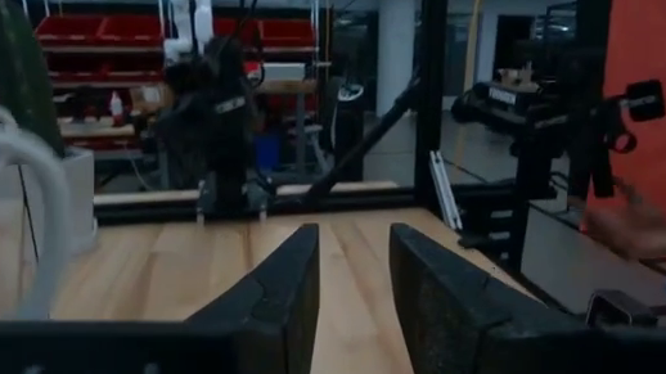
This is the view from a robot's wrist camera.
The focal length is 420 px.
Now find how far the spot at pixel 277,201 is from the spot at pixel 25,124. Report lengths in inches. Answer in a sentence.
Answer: They're about 15.6 in apart.
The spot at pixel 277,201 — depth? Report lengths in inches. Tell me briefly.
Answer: 29.8 in, roughly.
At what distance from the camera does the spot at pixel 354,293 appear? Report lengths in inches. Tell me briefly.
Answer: Maybe 19.8 in.
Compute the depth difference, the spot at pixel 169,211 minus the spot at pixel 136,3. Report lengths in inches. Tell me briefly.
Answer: Close to -140.3 in.
